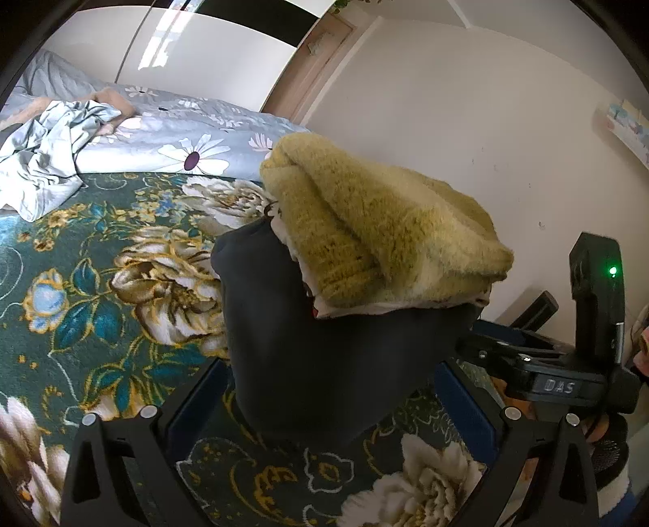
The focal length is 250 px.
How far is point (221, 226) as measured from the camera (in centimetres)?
36.2

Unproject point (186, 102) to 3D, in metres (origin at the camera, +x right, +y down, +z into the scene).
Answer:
(-0.557, -0.713, 0.657)

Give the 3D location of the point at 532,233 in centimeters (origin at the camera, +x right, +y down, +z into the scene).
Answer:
(129.8, -32.6, 116.0)

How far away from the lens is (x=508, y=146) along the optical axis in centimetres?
119.3

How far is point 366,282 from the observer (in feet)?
0.459

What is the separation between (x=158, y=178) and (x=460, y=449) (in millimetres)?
691

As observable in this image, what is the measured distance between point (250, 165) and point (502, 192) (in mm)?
1604

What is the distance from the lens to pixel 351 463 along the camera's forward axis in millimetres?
201

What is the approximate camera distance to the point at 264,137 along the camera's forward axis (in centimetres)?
58.9

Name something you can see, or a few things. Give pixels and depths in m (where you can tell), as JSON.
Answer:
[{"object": "dark green floral bedspread", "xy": [102, 283]}, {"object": "crumpled light blue garment", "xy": [45, 161]}, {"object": "white wall", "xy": [487, 121], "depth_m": 1.268}, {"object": "dark grey garment", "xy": [325, 357], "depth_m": 0.158}, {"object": "blue daisy-print duvet", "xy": [183, 133], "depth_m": 0.415}, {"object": "yellow-green knit sweater", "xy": [381, 226]}]

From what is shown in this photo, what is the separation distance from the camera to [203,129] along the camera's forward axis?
1.514 ft

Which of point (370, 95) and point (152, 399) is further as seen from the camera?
point (370, 95)

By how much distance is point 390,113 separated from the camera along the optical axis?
6.266 ft

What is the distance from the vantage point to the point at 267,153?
52.5 cm

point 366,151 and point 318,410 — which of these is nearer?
point 318,410

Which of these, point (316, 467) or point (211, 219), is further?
point (211, 219)

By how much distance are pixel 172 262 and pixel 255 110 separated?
1.636 metres

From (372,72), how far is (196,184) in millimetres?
2797
